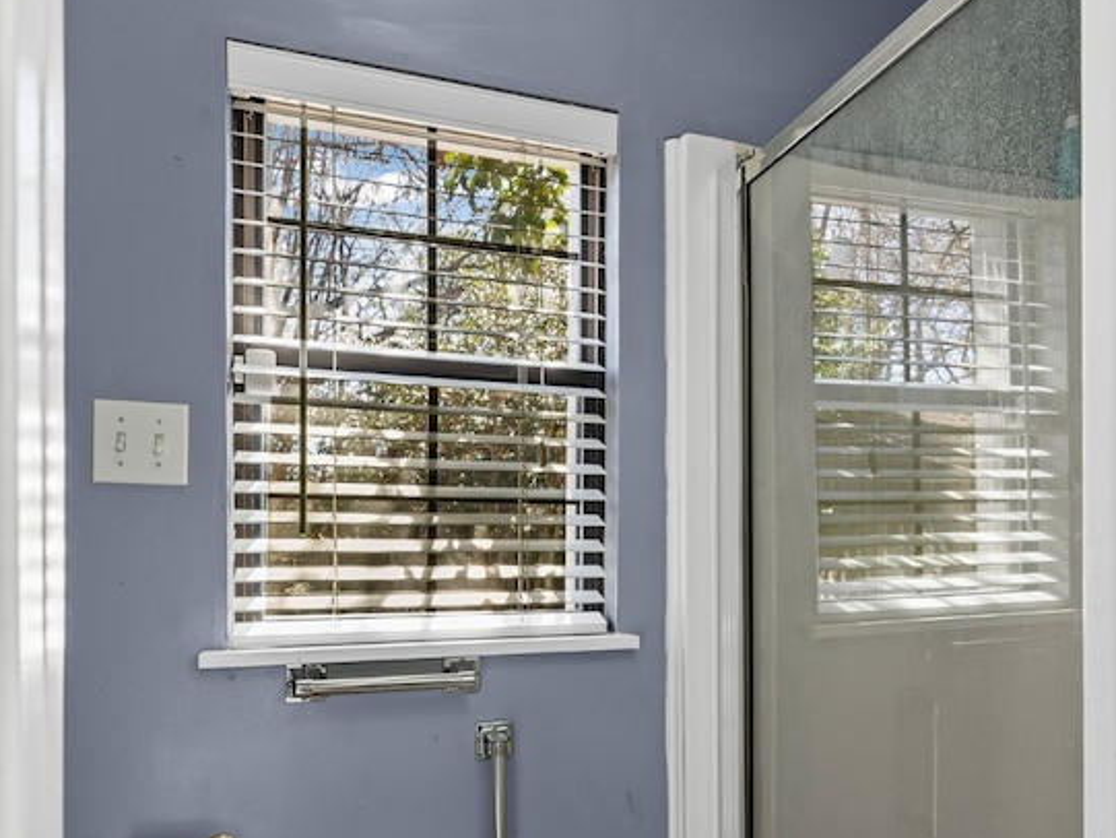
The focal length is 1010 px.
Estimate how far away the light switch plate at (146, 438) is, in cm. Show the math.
Edge pixels: (91, 440), (189, 440)
True size ~ 13.7 cm
Size in the image = 189 - 91 = 98 px
Depth = focal length * true size / size in the image = 1010 * 13.7 / 98 = 141.2 cm
